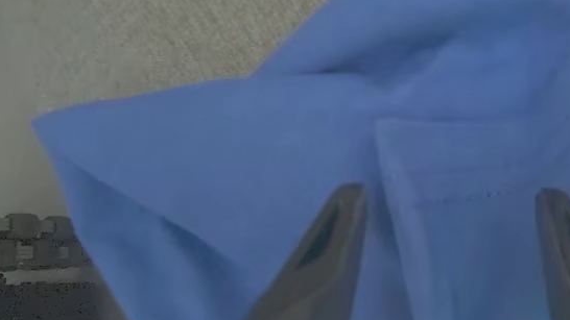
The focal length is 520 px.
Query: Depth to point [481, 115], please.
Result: Depth: 12.4 cm.
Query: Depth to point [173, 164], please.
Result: Depth: 14.6 cm.
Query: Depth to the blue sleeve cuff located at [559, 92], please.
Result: Depth: 11.1 cm.
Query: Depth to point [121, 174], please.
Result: Depth: 15.1 cm.
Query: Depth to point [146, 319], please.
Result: Depth: 15.8 cm.
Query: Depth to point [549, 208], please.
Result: Depth: 9.1 cm.
